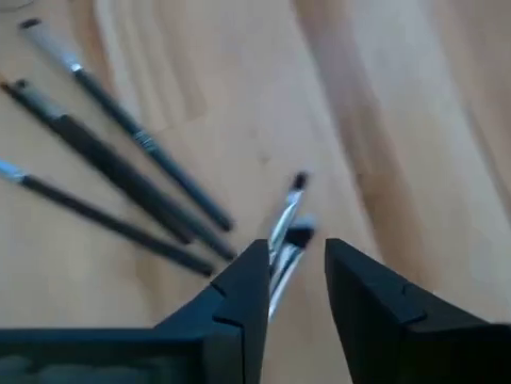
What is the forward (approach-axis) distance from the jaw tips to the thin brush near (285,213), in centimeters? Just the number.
2.4
